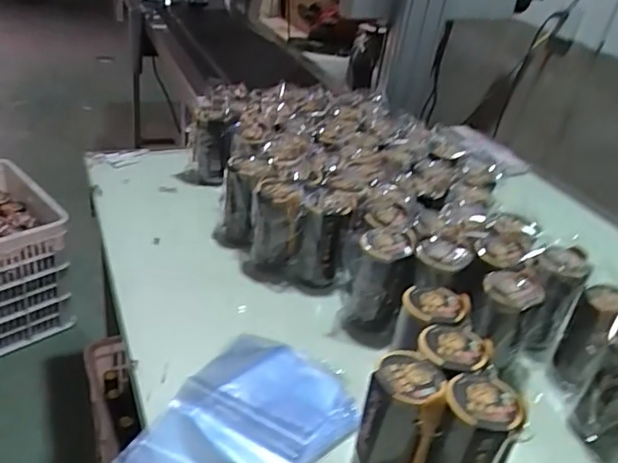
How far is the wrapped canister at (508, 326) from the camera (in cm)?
71.8
